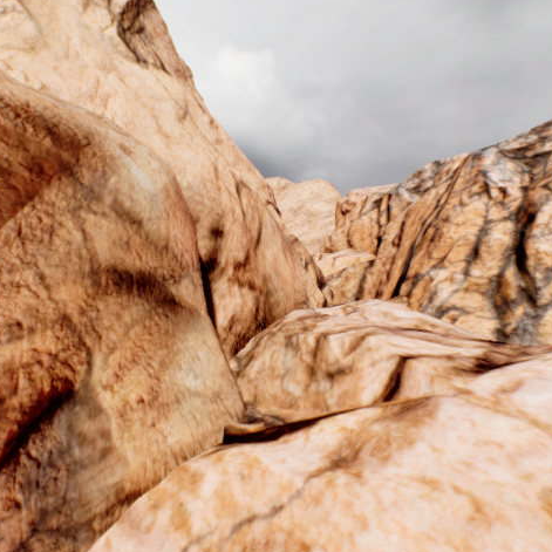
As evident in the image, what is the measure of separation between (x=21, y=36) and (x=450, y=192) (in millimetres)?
18628

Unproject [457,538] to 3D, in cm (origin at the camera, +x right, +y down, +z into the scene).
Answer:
(118, 170, 263)

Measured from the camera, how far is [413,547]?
2.71 metres

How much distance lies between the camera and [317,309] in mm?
8873

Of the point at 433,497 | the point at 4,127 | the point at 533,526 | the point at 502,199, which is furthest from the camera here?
the point at 502,199

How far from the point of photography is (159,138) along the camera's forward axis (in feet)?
28.9

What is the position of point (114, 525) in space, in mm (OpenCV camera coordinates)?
(-1654, 2516, 3977)

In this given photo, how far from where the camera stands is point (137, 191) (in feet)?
17.8

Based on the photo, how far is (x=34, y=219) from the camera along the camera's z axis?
430 centimetres

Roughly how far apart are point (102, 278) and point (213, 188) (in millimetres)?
4745

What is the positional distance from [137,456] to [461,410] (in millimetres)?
3423

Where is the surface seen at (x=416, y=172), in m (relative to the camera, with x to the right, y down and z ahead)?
(12.96, -9.69, 34.45)

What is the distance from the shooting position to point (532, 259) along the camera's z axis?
43.0ft

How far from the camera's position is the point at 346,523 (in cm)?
305

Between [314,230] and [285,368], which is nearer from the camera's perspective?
[285,368]

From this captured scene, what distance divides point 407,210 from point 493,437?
958 inches

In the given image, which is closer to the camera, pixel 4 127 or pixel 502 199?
pixel 4 127

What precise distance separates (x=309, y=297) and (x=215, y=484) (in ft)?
25.6

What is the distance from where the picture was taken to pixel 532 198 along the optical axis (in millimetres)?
14176

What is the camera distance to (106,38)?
30.4 ft

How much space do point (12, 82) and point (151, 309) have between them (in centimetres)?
345

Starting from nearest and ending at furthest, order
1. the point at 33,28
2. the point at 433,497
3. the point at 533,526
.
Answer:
1. the point at 533,526
2. the point at 433,497
3. the point at 33,28

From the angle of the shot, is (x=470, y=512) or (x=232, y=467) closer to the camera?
(x=470, y=512)
